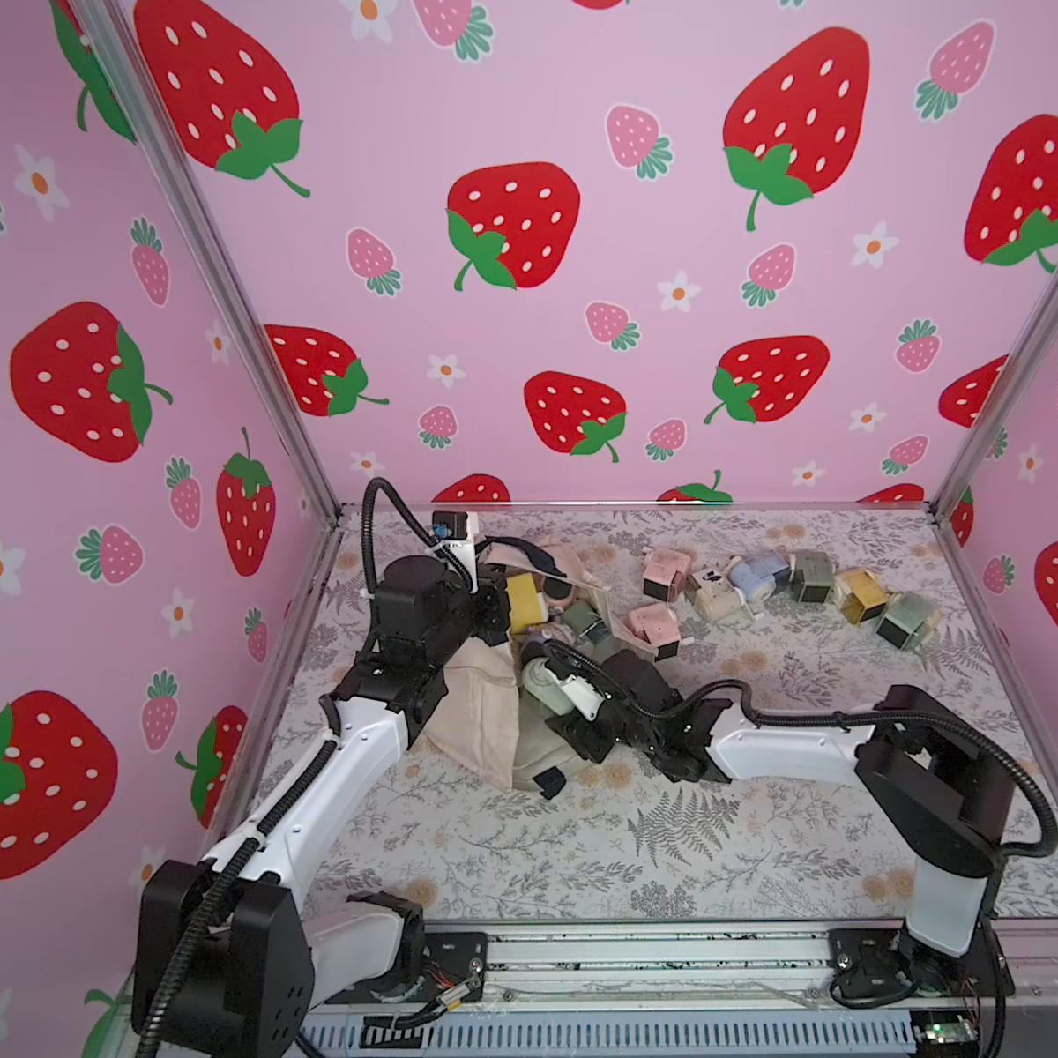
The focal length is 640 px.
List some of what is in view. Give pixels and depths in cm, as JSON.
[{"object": "mint green pencil sharpener", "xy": [910, 622], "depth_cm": 100.6}, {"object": "cream white pencil sharpener", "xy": [717, 597], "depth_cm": 105.4}, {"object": "grey green pencil sharpener", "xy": [813, 574], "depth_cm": 106.2}]
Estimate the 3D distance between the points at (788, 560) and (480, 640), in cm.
56.7
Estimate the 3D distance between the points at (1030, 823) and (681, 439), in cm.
78.1
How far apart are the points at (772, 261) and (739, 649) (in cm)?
58.2
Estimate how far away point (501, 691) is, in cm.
80.4
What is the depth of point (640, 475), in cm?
121.6
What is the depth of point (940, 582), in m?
1.13
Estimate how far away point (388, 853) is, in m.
0.84
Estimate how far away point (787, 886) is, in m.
0.81
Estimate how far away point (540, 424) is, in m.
1.13
